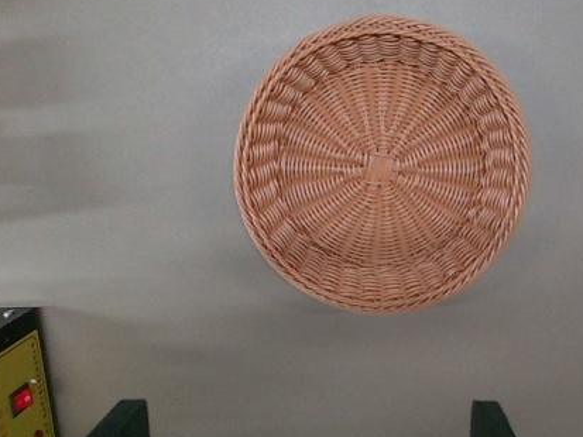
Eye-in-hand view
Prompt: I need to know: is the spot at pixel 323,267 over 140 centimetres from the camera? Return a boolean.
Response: false

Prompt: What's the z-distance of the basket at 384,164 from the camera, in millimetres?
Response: 581 millimetres

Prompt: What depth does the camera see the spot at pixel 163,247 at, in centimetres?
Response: 63.6 centimetres

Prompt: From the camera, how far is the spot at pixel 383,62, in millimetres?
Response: 557 millimetres

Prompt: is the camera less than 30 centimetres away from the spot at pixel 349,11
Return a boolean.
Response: false

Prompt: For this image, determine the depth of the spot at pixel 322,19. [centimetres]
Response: 57.3 centimetres

